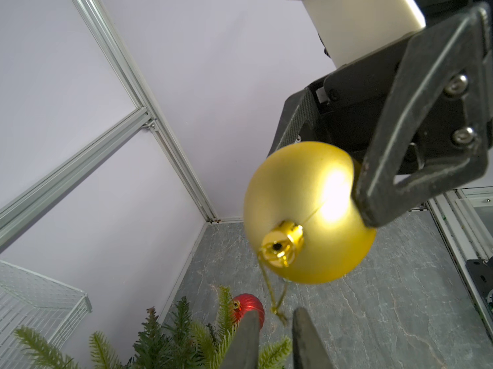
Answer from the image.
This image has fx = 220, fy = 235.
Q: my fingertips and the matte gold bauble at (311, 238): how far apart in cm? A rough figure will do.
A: Around 5 centimetres.
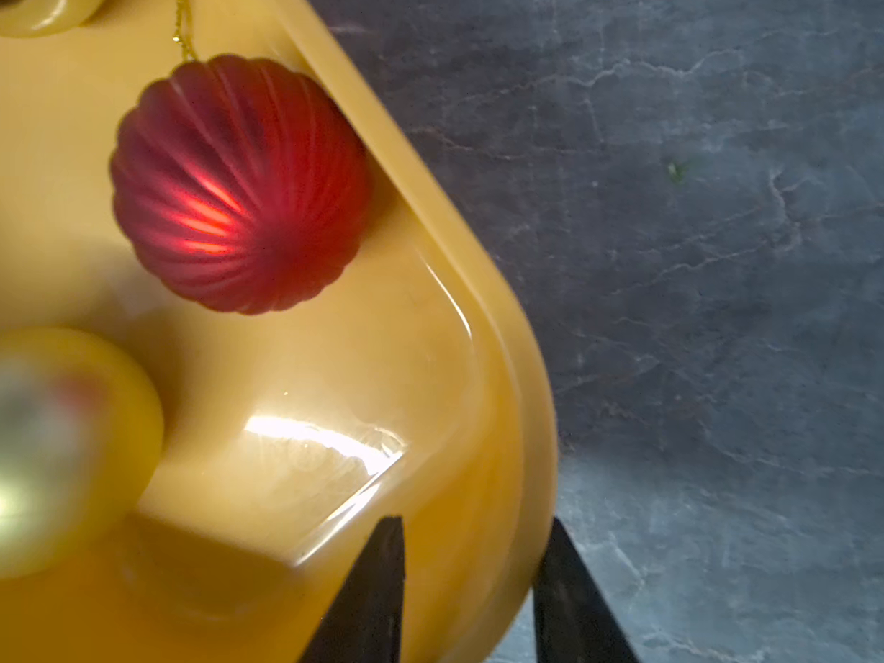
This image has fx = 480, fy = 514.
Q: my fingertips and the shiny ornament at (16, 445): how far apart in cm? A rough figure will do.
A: Around 11 centimetres.
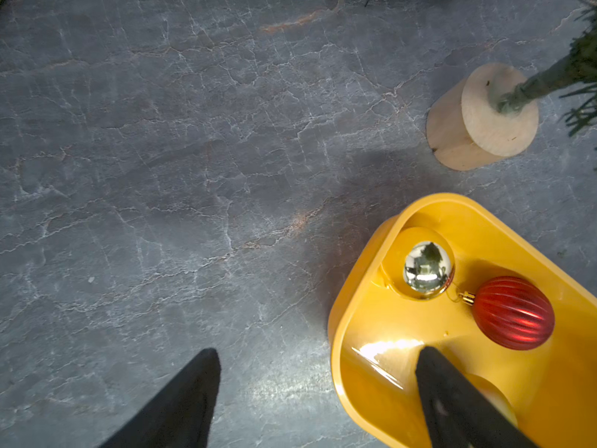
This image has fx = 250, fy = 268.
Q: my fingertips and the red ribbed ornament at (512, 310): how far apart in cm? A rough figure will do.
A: Around 18 centimetres.
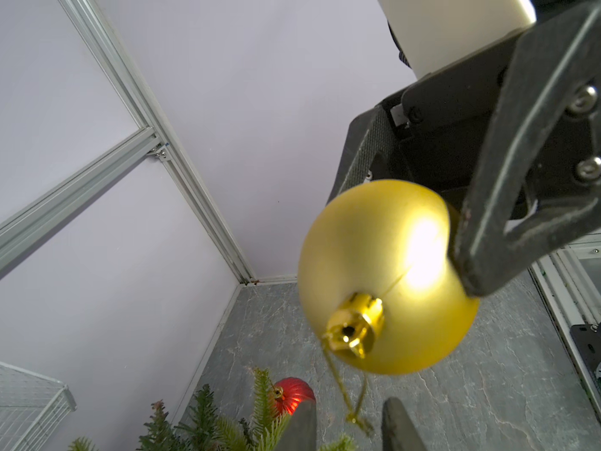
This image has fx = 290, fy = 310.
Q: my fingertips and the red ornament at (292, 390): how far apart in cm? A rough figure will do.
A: Around 23 centimetres.
